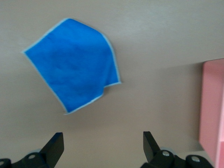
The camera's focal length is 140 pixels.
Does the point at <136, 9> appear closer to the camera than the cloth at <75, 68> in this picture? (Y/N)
Y
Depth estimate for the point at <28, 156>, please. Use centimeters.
10
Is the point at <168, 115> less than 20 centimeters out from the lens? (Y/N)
N
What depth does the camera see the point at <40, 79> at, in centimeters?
43
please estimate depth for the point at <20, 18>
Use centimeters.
37
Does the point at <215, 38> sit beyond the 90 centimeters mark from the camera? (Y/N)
N
